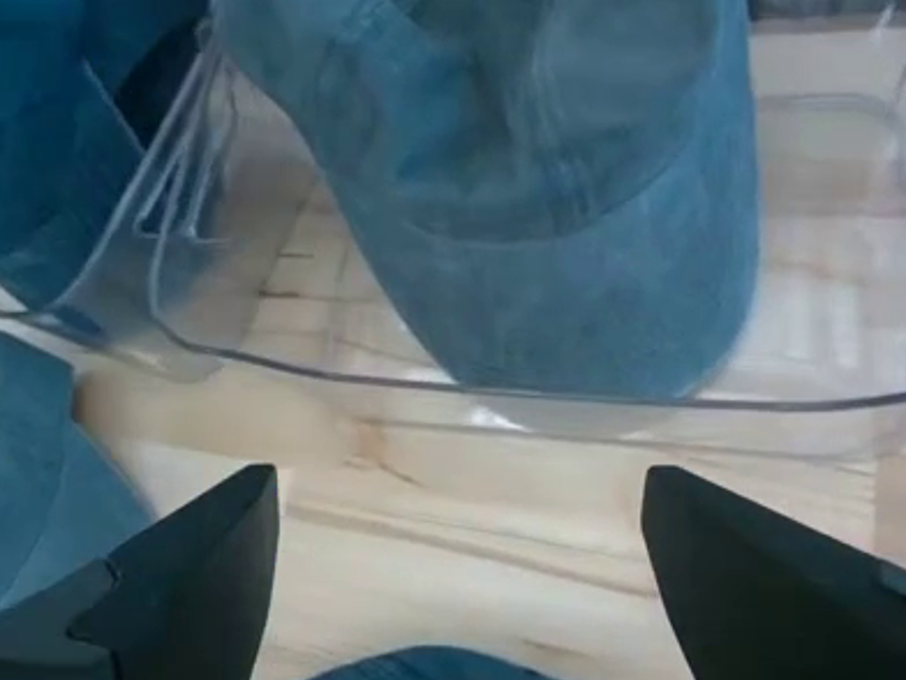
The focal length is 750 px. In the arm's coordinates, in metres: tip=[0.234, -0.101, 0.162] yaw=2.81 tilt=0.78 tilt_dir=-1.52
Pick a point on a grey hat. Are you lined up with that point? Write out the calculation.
Grey hat: at (5, 505)
Where the gripper would land if lowered vertically: (600, 583)
Error right in the image ≈ -0.235 m
Error up in the image ≈ 0.031 m
Image right, in the arm's axes = (cos(yaw), sin(yaw)) = (cos(2.81), sin(2.81)) = (-0.946, 0.326)
Image up, in the arm's axes = (-sin(yaw), cos(yaw)) = (-0.326, -0.946)
Move = error right · image right + error up · image up = -0.235 · (-0.946, 0.326) + 0.031 · (-0.326, -0.946) = (0.212, -0.106) m
Target = tip + move = (0.234, -0.101) + (0.212, -0.106) = (0.446, -0.207) m
Length of the move = √(0.212² + (-0.106)²) = 0.237 m
Lined up (within 0.02 m)? 0.237 ≥ 0.02, so no
